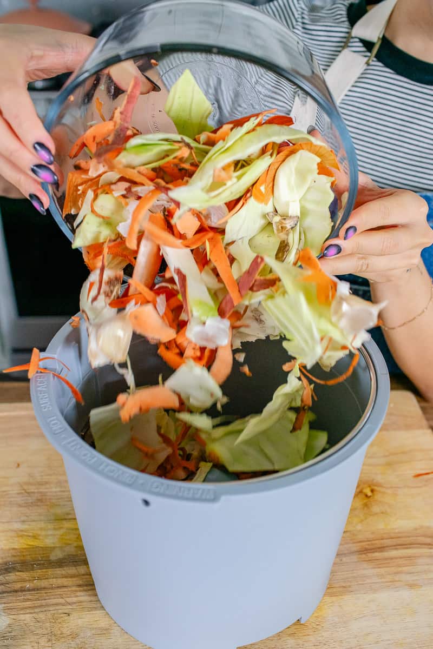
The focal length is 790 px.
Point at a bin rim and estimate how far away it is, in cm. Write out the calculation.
Pixel: (204, 490)
Opposite edges: (51, 441), (378, 430)
Size in pixels = √((378 - 51)² + (441 - 430)²) = 327 px
True size ≈ 20.8 cm
Depth = focal length × true size / size in pixels = 790 × 20.8 / 327 = 50.3 cm
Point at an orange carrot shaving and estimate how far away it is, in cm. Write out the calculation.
Pixel: (292, 151)
Opposite edges: (266, 176), (329, 148)
Size in pixels = √((329 - 266)² + (176 - 148)²) = 69 px
True size ≈ 4.8 cm
Depth = focal length × true size / size in pixels = 790 × 4.8 / 69 = 55.0 cm
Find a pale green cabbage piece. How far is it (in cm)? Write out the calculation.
Pixel: (301, 315)
Opposite edges: (269, 257), (321, 356)
Size in pixels = √((321 - 269)² + (356 - 257)²) = 112 px
True size ≈ 7.4 cm
Depth = focal length × true size / size in pixels = 790 × 7.4 / 112 = 52.2 cm
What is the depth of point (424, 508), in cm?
68.0
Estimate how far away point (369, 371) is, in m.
0.575
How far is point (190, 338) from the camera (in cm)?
54.7
